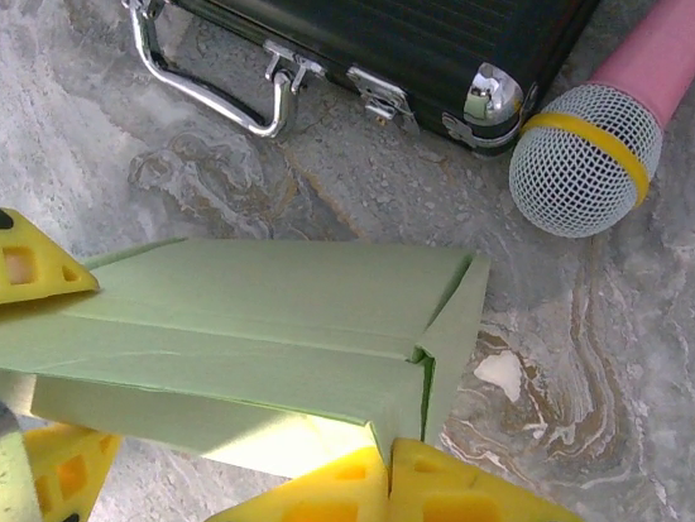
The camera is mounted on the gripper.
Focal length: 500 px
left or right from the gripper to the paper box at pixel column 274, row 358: left
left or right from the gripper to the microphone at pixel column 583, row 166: right
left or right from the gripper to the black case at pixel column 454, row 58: right
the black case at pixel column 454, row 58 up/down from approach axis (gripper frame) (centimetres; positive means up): 7
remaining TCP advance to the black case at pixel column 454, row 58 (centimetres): 11
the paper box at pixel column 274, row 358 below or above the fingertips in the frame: above
